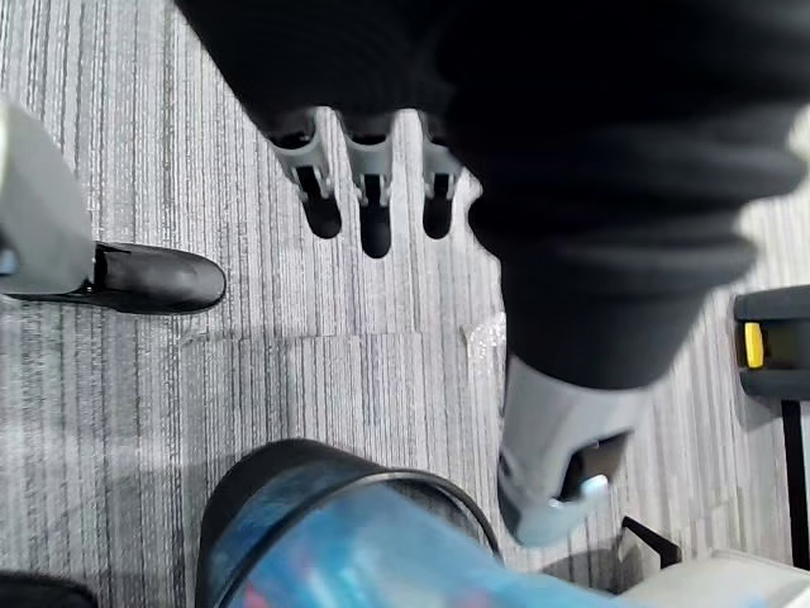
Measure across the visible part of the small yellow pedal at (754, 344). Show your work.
Real span ≈ 12.7 cm
Edges: (752, 321), (756, 367)
Span in the image = √((756 − 752)² + (367 − 321)²) = 46 px
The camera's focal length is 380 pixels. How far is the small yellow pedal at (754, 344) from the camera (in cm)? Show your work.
Depth = focal length × real span / span in the image = 380 × 12.7 / 46 = 104.9 cm
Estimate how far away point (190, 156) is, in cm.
43.3
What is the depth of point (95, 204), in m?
0.38
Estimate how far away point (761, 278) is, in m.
1.27
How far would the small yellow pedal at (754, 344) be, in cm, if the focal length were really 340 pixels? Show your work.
Depth = focal length × real span / span in the image = 340 × 12.7 / 46 = 93.9 cm
